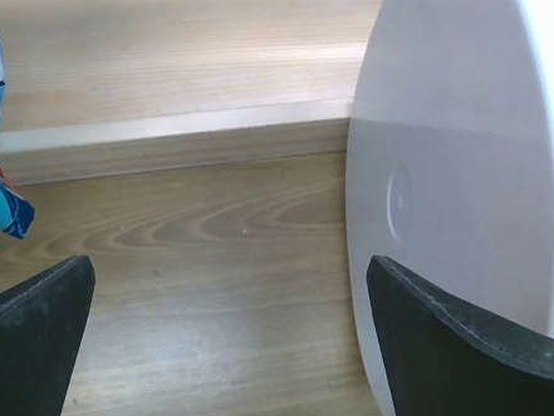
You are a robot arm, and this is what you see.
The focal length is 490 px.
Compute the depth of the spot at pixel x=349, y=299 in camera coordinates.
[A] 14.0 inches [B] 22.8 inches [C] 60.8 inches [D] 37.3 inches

[A]

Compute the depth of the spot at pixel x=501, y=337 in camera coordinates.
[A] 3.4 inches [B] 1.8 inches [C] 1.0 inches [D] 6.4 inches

[A]

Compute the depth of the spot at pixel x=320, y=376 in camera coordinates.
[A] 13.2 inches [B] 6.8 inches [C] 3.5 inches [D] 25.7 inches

[A]

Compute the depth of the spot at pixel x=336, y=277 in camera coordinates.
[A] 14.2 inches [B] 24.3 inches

[A]

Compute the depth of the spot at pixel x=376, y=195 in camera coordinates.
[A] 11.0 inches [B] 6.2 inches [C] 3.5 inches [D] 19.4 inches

[A]

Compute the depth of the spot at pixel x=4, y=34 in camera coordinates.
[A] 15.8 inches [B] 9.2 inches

[A]

